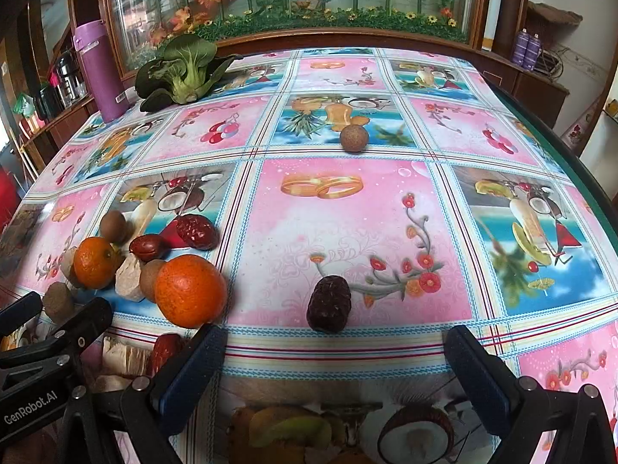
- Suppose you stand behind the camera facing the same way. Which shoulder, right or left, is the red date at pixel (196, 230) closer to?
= left
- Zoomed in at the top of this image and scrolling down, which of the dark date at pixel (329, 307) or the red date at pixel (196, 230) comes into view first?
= the red date
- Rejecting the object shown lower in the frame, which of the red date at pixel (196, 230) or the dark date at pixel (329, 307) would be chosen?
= the red date
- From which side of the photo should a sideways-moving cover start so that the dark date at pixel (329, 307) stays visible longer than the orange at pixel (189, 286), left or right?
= left
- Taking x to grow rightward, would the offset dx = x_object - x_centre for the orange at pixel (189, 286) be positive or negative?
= negative
